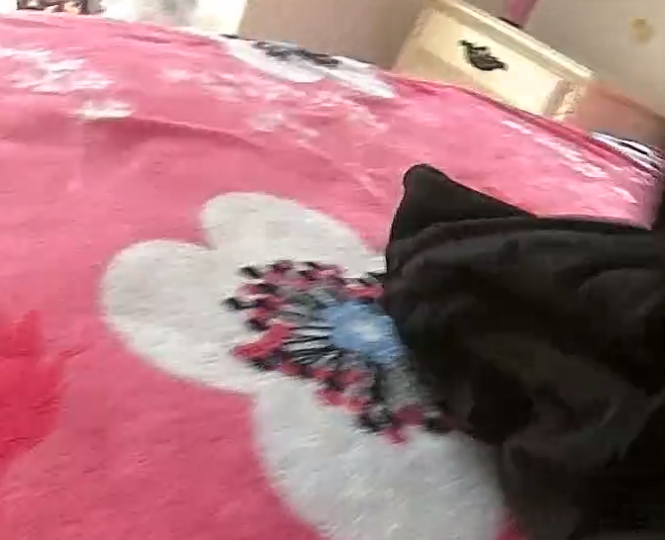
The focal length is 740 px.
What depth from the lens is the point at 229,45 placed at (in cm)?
71.9

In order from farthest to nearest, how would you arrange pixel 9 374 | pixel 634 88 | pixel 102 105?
pixel 634 88 → pixel 102 105 → pixel 9 374

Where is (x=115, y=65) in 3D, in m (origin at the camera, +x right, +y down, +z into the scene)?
(-0.172, -0.166, 0.551)

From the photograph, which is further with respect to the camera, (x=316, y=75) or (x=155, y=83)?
(x=316, y=75)

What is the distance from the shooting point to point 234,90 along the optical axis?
1.942ft

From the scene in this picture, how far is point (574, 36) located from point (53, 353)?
1.805 metres

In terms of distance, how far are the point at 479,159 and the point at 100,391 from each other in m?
0.526

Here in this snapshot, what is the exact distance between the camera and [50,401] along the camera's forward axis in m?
0.238

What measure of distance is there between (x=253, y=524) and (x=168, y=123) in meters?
0.329

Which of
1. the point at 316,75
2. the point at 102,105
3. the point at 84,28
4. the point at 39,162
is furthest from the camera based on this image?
the point at 316,75

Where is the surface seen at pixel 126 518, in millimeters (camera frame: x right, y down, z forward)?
(-63, 71, 205)

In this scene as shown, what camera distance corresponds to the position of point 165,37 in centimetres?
67.7

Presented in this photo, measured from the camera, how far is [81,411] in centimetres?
23.8

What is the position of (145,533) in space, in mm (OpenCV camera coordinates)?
(-57, 75, 203)

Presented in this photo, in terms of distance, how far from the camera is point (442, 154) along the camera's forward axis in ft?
2.190

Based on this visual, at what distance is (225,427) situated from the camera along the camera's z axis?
0.255m

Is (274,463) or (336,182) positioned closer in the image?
(274,463)

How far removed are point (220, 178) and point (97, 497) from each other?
26.4 centimetres

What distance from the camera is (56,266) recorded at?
0.308 meters

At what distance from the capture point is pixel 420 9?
5.839 ft

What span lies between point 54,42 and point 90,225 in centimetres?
29.2

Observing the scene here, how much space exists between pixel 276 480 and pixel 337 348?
94 millimetres

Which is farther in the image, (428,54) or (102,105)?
(428,54)
